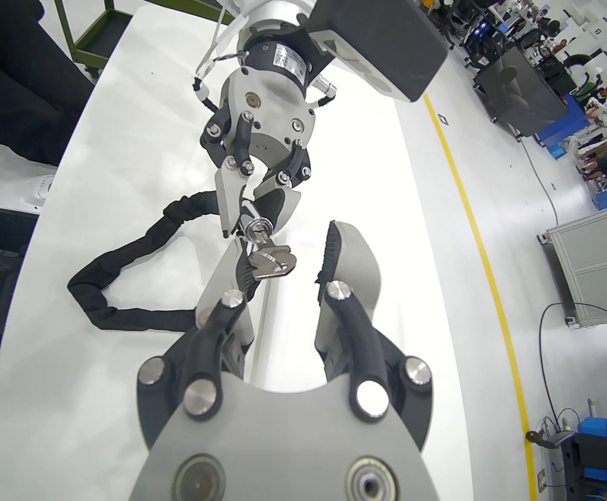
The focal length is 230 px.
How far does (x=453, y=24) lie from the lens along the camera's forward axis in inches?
144.38

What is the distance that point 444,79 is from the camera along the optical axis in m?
2.763

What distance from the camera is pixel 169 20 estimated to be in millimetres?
416

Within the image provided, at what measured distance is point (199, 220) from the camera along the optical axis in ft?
1.008

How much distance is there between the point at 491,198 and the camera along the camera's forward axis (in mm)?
2025

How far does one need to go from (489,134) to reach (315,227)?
11.963 feet

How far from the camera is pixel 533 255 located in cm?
197.8

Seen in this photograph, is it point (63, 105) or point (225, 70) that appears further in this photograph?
point (63, 105)

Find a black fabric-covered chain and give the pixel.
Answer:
(117,259)

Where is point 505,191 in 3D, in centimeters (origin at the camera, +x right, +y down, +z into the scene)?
(222.9, -55.5, 221.9)

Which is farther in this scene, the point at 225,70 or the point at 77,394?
the point at 225,70

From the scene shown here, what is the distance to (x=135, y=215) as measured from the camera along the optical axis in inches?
11.13

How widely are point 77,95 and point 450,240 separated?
6.363 ft

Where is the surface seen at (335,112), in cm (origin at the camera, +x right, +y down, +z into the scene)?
(9.0, -28.7, 48.4)

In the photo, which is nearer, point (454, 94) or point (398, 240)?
point (398, 240)

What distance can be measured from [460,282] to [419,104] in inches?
72.71

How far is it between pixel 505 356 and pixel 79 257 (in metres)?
2.089

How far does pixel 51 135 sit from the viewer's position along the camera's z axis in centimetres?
45.4
